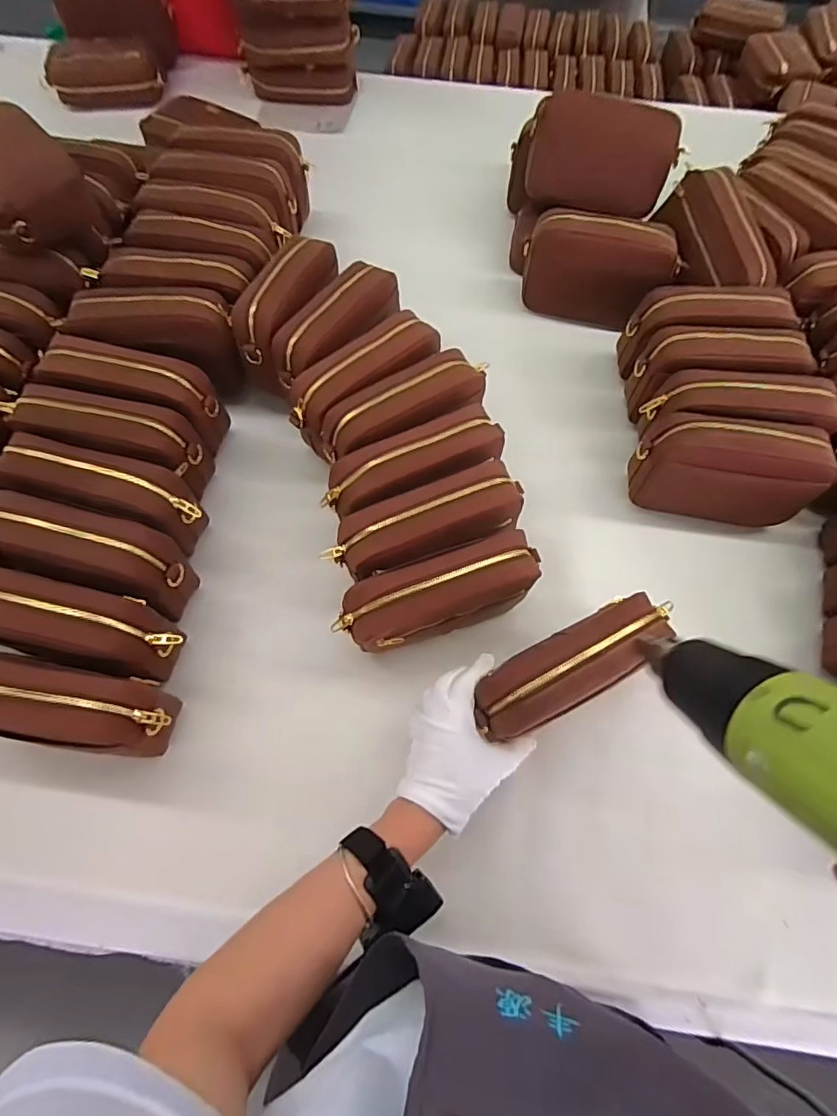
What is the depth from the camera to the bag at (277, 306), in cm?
66.8
